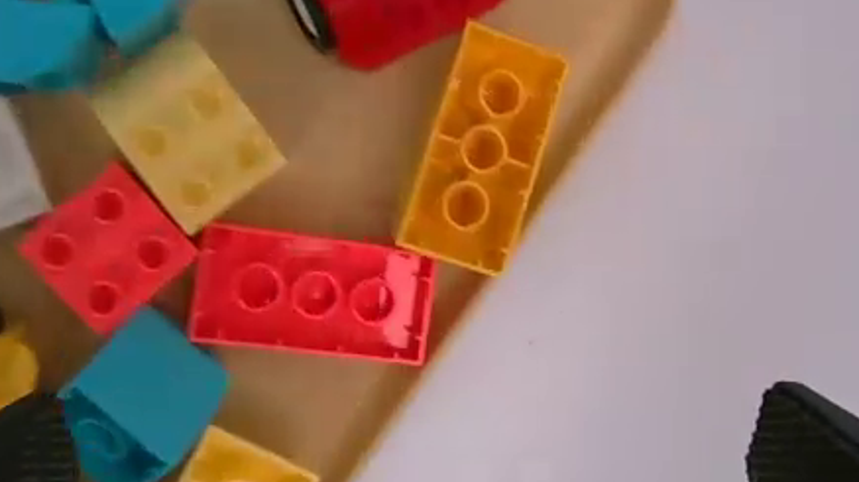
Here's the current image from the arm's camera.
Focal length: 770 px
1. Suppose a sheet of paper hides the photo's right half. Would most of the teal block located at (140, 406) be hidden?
no
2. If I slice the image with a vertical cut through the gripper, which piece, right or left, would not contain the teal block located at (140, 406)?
right
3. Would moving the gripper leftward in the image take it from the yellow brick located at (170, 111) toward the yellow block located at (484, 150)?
no
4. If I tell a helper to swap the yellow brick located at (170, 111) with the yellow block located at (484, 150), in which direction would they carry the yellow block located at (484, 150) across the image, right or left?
left
